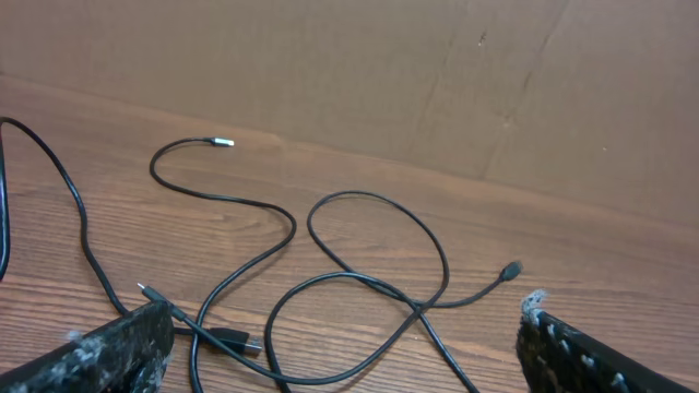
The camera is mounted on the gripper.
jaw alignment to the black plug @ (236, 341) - Left by 3.2 inches; down by 5.1 inches
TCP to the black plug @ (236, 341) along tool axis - 4.3 inches
